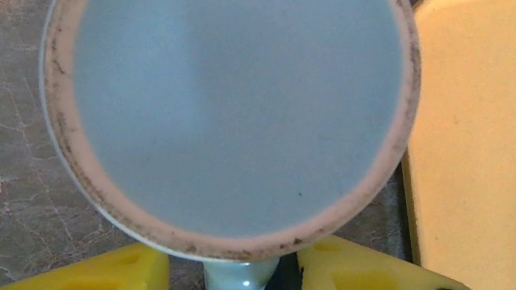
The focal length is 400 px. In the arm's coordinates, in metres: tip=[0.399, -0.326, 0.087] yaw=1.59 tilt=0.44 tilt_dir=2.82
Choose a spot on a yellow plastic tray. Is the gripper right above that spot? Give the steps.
Yellow plastic tray: at (484, 161)
Spot straight below the gripper: (223, 247)
Error right in the image ≈ 0.125 m
Error up in the image ≈ 0.003 m
Image right, in the arm's axes = (cos(yaw), sin(yaw)) = (cos(1.59), sin(1.59)) = (-0.019, 1.000)
Image up, in the arm's axes = (-sin(yaw), cos(yaw)) = (-1.000, -0.019)
Move = error right × image right + error up × image up = 0.125 × (-0.019, 1.000) + 0.003 × (-1.000, -0.019) = (-0.005, 0.125) m
New position = tip + move = (0.399, -0.326) + (-0.005, 0.125) = (0.394, -0.201) m
Distance to move = √((-0.005)² + 0.125²) = 0.125 m
Lined up (within 0.02 m)? 0.125 ≥ 0.02, so no
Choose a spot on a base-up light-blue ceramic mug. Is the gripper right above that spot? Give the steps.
Base-up light-blue ceramic mug: at (233, 60)
Spot straight below the gripper: (223, 247)
Error right in the image ≈ -0.002 m
Error up in the image ≈ 0.041 m
Image right, in the arm's axes = (cos(yaw), sin(yaw)) = (cos(1.59), sin(1.59)) = (-0.019, 1.000)
Image up, in the arm's axes = (-sin(yaw), cos(yaw)) = (-1.000, -0.019)
Move = error right × image right + error up × image up = -0.002 × (-0.019, 1.000) + 0.041 × (-1.000, -0.019) = (-0.041, -0.003) m
New position = tip + move = (0.399, -0.326) + (-0.041, -0.003) = (0.358, -0.329) m
Distance to move = √((-0.041)² + (-0.003)²) = 0.041 m
Lined up (within 0.02 m)? 0.041 ≥ 0.02, so no
